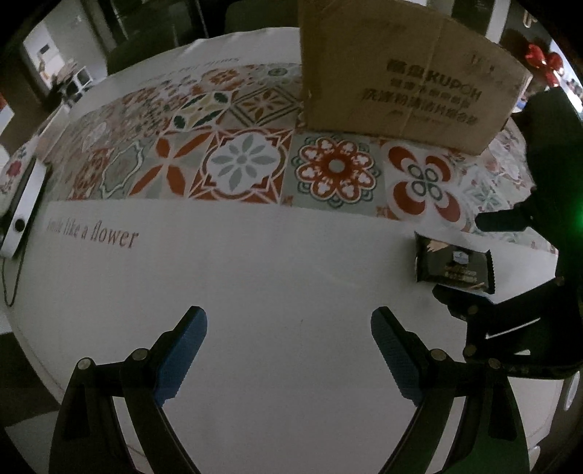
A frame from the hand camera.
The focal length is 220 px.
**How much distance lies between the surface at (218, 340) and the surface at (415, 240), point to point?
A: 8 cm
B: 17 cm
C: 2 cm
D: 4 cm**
B

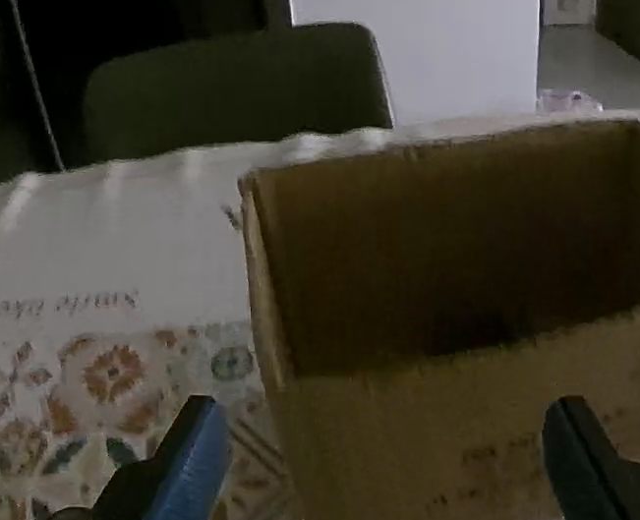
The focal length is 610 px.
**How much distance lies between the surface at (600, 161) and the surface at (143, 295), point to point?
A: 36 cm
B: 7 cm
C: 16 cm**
A

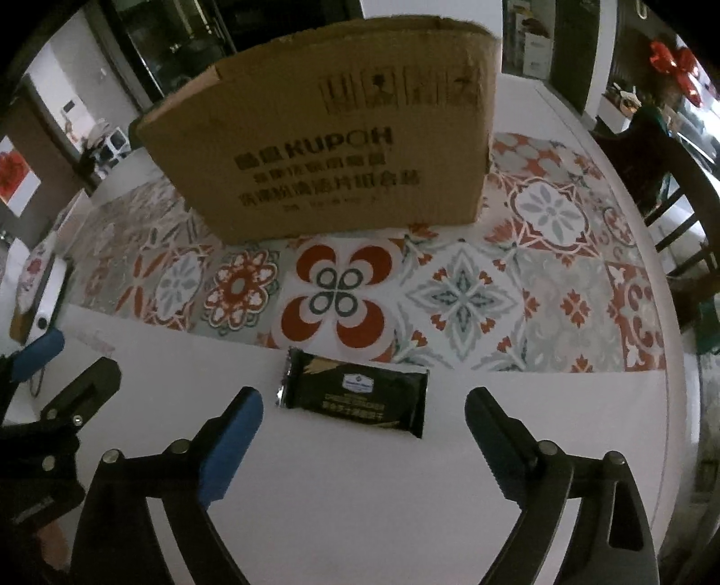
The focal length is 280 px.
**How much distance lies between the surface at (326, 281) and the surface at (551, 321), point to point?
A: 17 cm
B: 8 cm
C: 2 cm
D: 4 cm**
A

